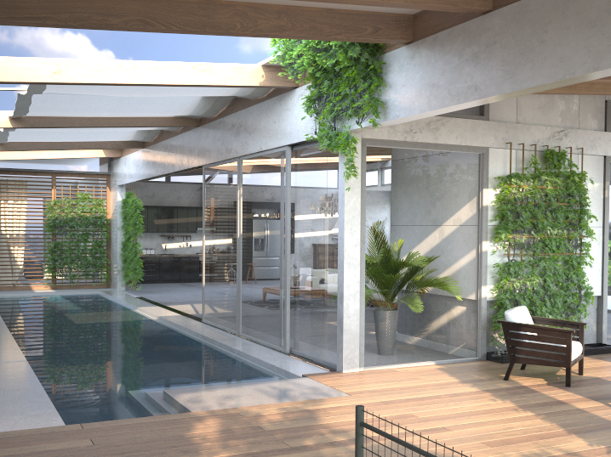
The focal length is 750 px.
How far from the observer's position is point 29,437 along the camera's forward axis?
5.81 metres

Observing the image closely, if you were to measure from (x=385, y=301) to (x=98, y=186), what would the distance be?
1549cm

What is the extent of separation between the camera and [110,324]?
1325 cm

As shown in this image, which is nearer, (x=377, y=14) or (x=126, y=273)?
(x=377, y=14)

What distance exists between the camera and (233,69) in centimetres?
924

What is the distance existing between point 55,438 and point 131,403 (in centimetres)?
159

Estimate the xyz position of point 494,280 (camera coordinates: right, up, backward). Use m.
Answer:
(2.38, -0.66, -9.38)

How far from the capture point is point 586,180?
32.9 ft

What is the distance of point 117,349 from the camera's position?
10571 mm

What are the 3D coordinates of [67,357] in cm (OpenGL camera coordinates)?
(-310, -169, -993)

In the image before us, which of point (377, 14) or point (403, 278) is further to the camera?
point (403, 278)

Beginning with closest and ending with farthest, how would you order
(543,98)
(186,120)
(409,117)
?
1. (409,117)
2. (543,98)
3. (186,120)

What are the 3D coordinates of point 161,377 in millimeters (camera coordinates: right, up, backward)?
(-1636, -1698, -8588)

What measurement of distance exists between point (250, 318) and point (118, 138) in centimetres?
666

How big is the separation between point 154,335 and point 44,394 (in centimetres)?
457

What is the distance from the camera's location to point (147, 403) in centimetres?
733

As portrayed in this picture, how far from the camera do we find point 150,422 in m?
6.24

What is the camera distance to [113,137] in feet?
52.2

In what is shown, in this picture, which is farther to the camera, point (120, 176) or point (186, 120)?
point (120, 176)

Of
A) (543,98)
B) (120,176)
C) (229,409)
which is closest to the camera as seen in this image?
(229,409)

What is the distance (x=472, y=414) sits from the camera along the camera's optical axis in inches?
256

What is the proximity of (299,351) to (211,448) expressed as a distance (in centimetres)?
426

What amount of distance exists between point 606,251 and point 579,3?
5.69 metres
